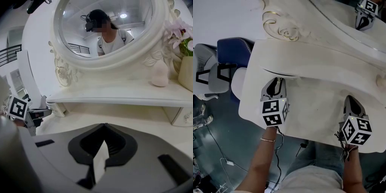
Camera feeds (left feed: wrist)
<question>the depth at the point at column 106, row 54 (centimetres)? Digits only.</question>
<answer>15.0</answer>
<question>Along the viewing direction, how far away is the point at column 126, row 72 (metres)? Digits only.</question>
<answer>0.162</answer>
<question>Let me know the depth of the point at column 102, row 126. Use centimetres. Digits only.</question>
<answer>9.4</answer>
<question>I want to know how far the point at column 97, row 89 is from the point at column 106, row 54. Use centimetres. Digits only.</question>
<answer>11.3</answer>
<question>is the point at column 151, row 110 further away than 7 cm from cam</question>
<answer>Yep.</answer>
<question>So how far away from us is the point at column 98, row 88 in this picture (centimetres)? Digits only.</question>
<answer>18.3</answer>
